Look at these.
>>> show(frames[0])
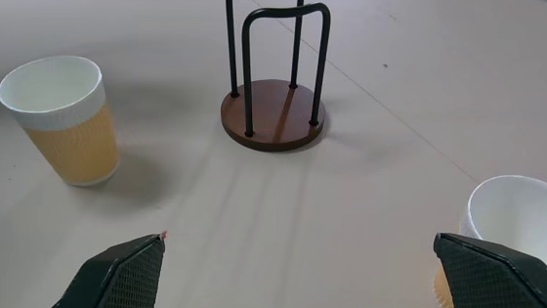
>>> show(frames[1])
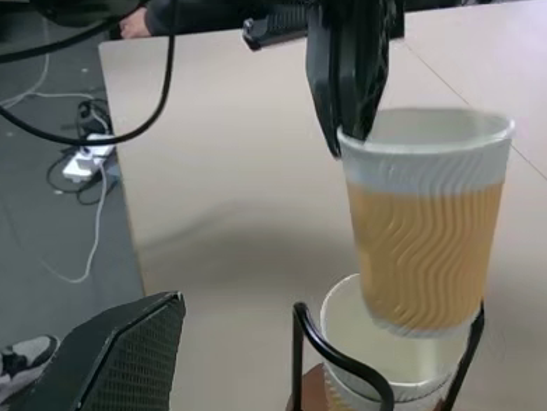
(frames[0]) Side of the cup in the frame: left.
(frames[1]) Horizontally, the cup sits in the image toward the right.
